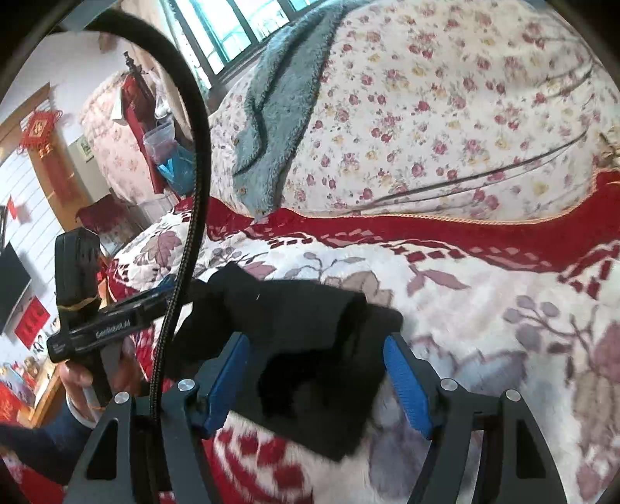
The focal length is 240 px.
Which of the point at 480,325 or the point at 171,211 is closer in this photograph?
the point at 480,325

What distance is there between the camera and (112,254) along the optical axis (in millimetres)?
1250

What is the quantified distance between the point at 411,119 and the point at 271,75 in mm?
405

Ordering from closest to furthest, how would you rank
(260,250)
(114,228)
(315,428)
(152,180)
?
1. (315,428)
2. (260,250)
3. (152,180)
4. (114,228)

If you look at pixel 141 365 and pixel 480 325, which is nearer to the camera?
pixel 480 325

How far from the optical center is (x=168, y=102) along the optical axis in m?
0.848

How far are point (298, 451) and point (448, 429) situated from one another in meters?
0.148

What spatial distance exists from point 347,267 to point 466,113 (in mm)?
374

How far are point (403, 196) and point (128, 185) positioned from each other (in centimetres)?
182.4

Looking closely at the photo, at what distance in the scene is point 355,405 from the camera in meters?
0.149

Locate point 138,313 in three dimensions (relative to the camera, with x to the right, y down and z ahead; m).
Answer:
(-0.129, 0.029, 0.145)

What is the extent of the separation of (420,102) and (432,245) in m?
0.303

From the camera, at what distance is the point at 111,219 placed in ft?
3.883

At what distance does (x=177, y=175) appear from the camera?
1.042 m

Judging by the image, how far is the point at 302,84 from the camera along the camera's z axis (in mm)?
462

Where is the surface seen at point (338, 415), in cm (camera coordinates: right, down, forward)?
(1.9, 9.8, 14.6)

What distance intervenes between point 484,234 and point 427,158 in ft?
0.553

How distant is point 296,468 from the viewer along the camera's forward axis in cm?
14.3

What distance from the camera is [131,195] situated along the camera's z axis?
52.68 inches

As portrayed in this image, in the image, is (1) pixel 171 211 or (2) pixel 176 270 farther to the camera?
(1) pixel 171 211

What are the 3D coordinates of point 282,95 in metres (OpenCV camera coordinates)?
(-0.078, -0.487, 0.517)

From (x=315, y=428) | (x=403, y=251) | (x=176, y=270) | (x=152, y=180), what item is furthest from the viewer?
(x=152, y=180)

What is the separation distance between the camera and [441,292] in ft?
0.757
